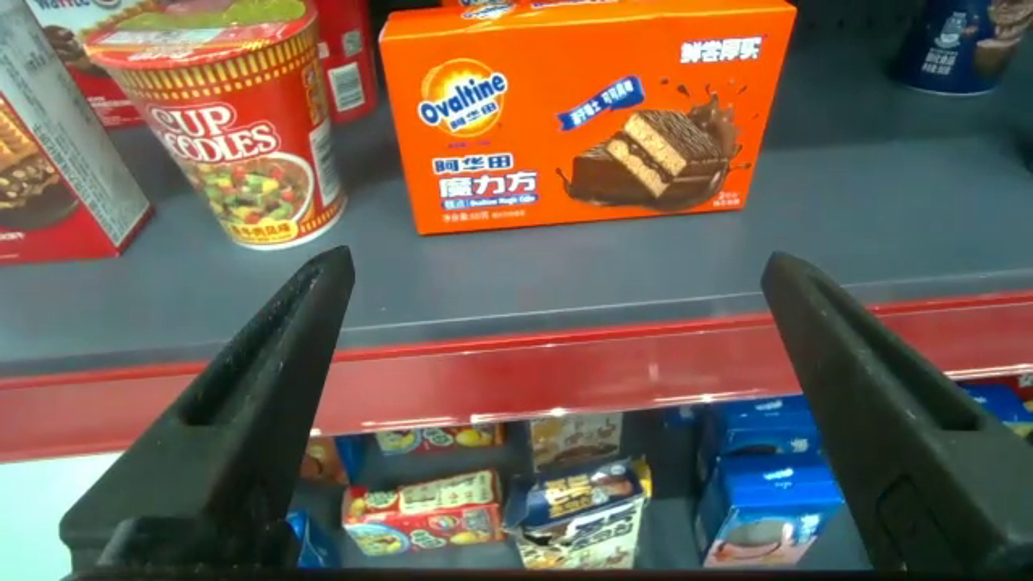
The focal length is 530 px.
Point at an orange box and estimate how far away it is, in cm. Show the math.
Position in the image: (583, 107)
Endpoints: (395, 124), (773, 94)
Span in pixels = √((773 - 395)² + (124 - 94)²) = 379 px
Physical span ≈ 17.1 cm
Distance = focal length × physical span / span in pixels = 530 × 17.1 / 379 = 23.9 cm
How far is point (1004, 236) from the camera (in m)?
0.260
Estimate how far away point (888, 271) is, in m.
0.246
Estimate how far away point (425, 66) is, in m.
0.220
